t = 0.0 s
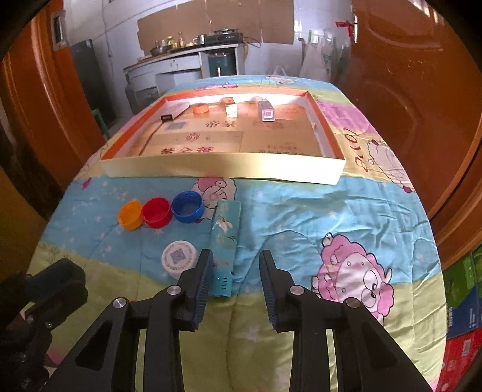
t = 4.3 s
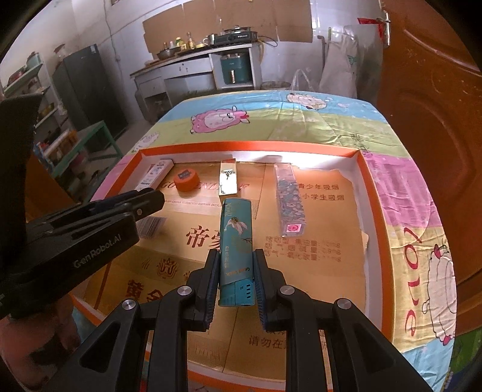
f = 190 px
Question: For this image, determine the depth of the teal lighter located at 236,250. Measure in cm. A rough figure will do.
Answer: In camera coordinates, the teal lighter located at 236,250 has a depth of 12 cm.

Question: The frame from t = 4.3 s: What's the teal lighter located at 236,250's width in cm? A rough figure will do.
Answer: Edge to edge, the teal lighter located at 236,250 spans 2 cm.

